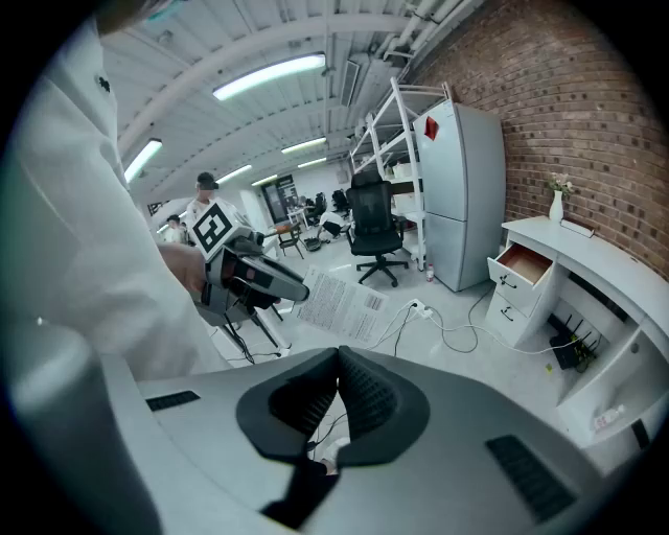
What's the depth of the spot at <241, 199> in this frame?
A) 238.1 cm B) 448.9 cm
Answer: B
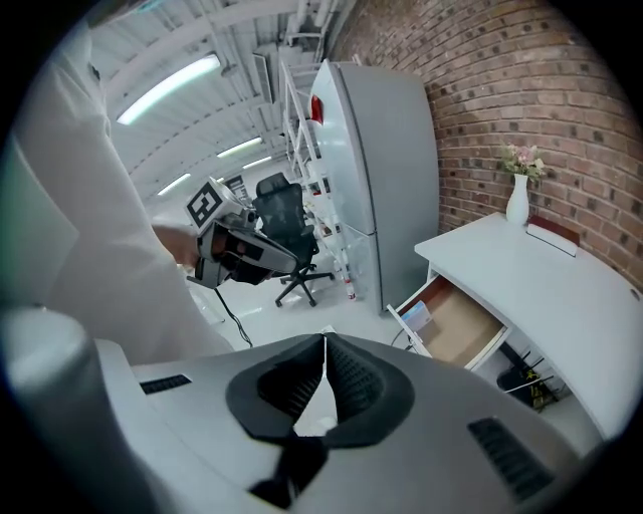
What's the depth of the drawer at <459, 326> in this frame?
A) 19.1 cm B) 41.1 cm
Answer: B
